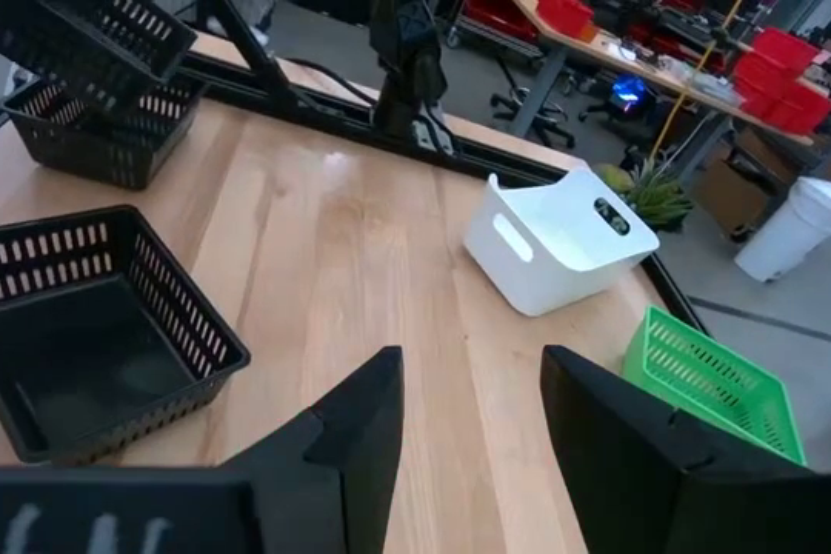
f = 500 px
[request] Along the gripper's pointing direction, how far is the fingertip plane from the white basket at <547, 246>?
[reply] 33.1 cm
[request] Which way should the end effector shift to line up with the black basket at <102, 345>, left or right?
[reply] Left
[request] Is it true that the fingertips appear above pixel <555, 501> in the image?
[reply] Yes
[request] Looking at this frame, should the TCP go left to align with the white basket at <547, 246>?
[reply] No
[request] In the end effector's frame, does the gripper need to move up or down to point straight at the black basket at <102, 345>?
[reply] Down
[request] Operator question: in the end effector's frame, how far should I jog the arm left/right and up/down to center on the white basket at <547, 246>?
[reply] 9.8 cm to the right, 7.4 cm down
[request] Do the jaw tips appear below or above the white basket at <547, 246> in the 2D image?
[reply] Below
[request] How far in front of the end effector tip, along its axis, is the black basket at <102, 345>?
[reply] 18.2 cm
